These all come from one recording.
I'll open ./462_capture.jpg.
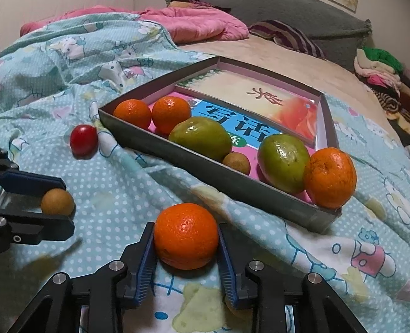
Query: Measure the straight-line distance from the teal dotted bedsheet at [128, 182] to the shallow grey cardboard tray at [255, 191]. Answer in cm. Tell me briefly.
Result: Approximately 9.2 cm.
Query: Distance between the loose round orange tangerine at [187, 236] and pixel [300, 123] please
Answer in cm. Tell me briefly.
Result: 21.7 cm or so.
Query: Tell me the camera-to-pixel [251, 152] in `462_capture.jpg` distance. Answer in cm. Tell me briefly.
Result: 18.9 cm or so.
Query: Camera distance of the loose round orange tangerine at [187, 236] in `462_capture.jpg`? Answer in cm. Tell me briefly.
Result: 9.5 cm or so.
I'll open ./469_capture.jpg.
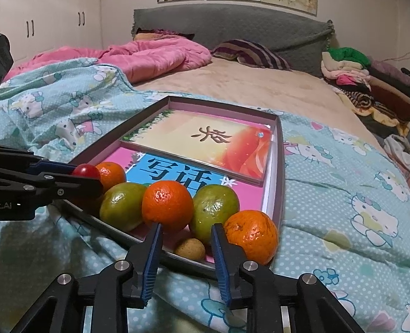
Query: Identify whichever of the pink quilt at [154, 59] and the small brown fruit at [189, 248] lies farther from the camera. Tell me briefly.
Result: The pink quilt is further.
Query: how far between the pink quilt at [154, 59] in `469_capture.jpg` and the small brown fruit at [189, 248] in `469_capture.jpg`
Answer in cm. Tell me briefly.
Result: Roughly 78.8 cm.
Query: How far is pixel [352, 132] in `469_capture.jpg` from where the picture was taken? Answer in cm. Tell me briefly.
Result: Roughly 43.1 cm from the viewpoint.
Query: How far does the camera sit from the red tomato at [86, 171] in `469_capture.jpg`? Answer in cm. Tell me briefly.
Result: It's about 14.3 cm away.
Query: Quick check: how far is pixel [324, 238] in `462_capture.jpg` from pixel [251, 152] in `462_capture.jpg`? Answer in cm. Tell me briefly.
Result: They're about 10.6 cm apart.
